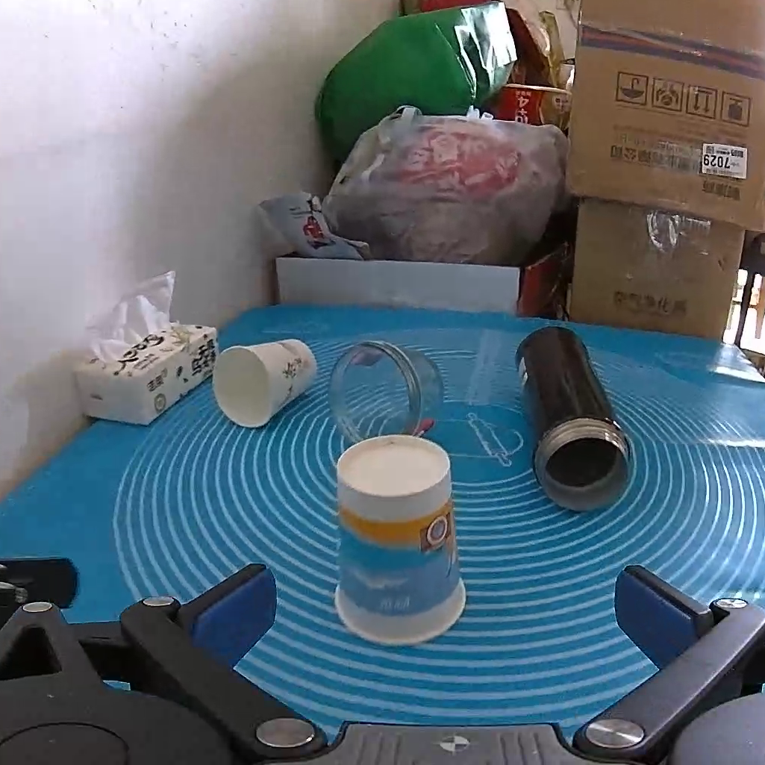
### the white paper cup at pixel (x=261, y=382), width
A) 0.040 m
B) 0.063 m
B

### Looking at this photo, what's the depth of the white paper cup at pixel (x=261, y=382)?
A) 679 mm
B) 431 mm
B

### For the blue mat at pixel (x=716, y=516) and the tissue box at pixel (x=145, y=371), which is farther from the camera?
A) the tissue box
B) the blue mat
A

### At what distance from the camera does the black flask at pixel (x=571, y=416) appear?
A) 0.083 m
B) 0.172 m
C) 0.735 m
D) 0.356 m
D

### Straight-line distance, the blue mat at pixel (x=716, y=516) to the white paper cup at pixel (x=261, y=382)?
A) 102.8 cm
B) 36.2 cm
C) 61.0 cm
B

